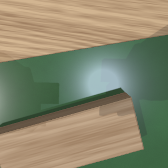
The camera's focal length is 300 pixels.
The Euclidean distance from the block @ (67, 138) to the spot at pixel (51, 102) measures forty-one millimetres.
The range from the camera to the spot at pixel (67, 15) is two hundred seventy-eight millimetres.
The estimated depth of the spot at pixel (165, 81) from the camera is two hundred ninety-seven millimetres.
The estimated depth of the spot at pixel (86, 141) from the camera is two hundred seventy-one millimetres.
